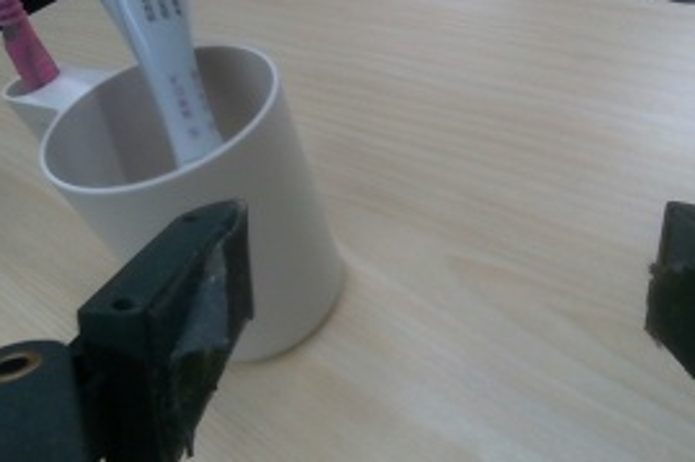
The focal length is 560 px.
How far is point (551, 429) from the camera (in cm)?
17.8
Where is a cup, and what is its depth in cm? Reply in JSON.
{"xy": [109, 166], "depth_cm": 19.5}
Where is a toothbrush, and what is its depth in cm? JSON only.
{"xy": [29, 45], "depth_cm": 18.9}
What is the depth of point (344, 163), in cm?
29.1
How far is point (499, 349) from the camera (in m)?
0.201
